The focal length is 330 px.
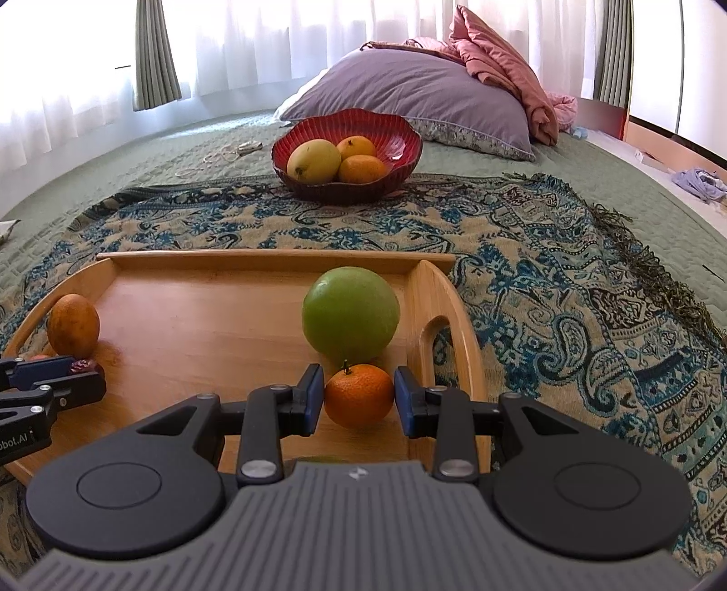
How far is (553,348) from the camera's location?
208 millimetres

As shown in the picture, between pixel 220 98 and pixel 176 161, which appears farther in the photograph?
pixel 220 98

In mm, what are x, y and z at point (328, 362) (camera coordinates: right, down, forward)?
(-20, 46, 211)

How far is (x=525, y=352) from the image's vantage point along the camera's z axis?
21.1 cm

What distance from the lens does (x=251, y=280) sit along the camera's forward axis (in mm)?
282

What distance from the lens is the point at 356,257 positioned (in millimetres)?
280

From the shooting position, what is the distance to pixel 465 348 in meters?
0.173

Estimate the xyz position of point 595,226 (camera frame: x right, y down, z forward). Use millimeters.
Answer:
(312, -83, 363)

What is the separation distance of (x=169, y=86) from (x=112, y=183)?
3.107 feet

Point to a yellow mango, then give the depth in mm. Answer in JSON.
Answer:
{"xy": [314, 159], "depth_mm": 415}

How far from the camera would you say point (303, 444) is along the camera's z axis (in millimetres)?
165

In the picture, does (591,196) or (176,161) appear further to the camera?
(176,161)

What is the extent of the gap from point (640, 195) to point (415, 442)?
712mm

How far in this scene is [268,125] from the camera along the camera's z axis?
1014 millimetres

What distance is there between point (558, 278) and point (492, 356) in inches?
5.09

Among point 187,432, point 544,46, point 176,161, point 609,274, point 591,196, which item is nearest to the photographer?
point 187,432

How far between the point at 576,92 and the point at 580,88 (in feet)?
0.101

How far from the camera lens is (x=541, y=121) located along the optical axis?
0.709 meters

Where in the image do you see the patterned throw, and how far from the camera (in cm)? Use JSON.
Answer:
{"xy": [568, 281], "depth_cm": 27.2}
